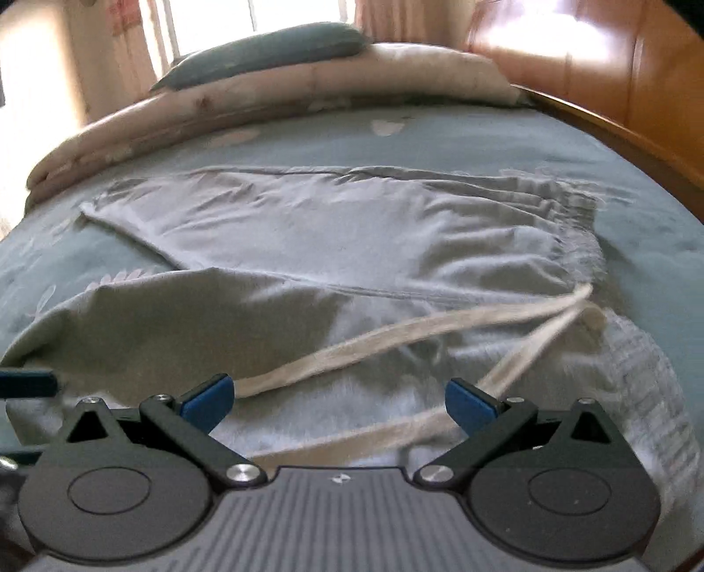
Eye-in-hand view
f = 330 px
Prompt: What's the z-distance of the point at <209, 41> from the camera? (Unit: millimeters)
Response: ~1725 mm

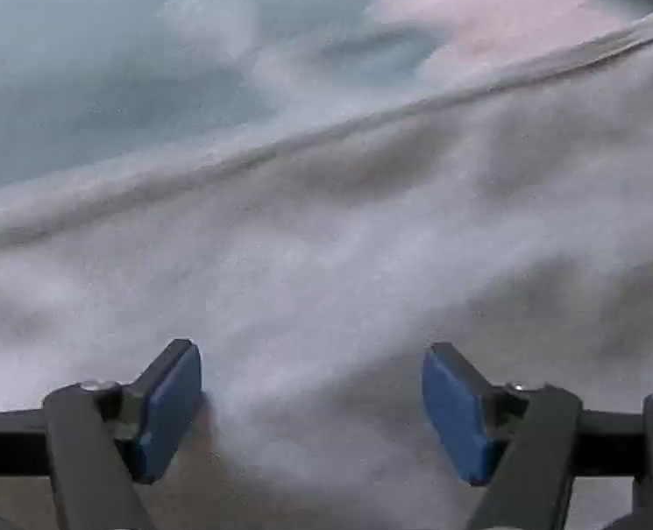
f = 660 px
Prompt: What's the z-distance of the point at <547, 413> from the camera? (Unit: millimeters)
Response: ~96 mm

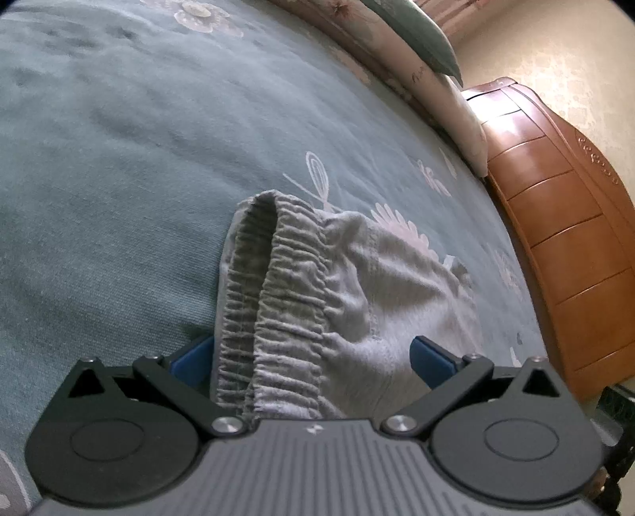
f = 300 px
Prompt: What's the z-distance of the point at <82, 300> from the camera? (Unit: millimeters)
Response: ~105 mm

